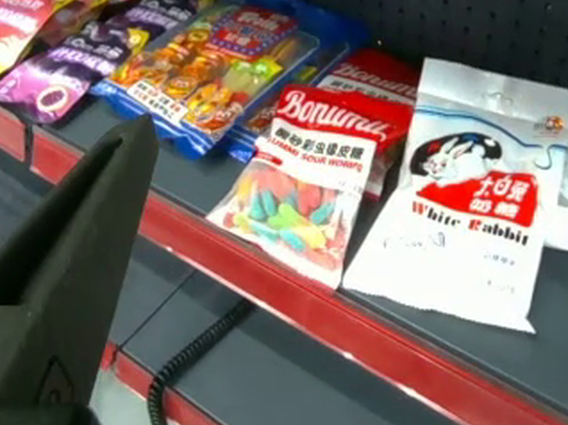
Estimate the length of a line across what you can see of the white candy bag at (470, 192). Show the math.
Physical size ≈ 12.4 cm
Endpoints: (402, 170), (558, 221)
Size in the image = sqrt((558 - 402)^2 + (221 - 170)^2) = 164 px
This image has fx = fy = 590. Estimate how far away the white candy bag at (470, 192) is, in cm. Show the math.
Distance from the camera = focal length * physical size / size in the image = 590 * 12.4 / 164 = 44.6 cm
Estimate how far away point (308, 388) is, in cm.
80.9
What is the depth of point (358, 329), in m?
0.44
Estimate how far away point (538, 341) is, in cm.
41.1
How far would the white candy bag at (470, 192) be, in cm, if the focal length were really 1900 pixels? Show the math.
Distance from the camera = focal length * physical size / size in the image = 1900 * 12.4 / 164 = 143.7 cm
